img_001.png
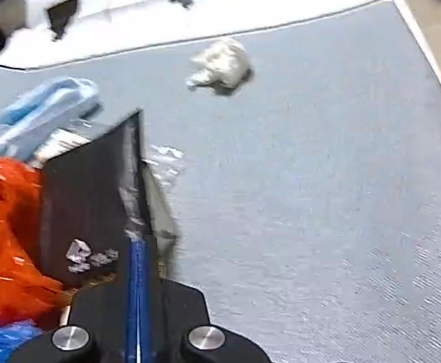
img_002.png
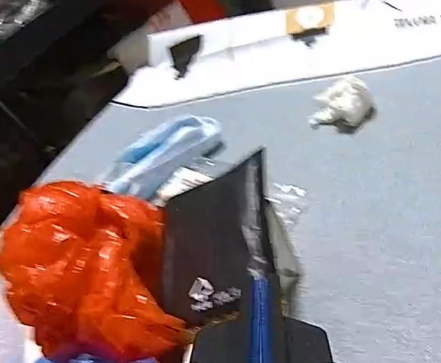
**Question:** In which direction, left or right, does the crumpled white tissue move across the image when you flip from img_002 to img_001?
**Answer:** Left

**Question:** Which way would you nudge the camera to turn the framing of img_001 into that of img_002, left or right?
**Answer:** Left

